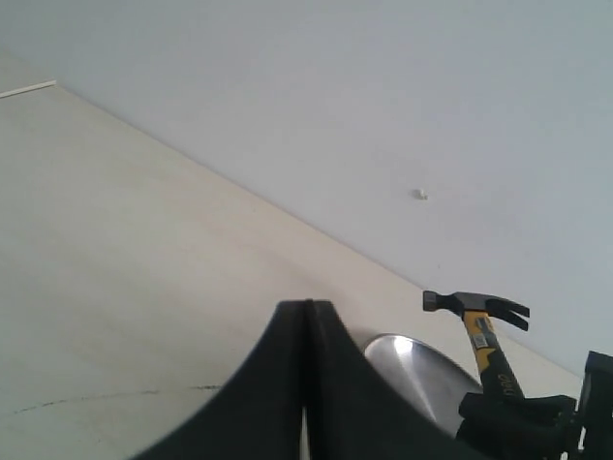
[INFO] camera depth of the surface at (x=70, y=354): 13.2 in
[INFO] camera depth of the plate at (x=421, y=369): 21.0 in
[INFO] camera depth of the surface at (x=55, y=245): 16.2 in
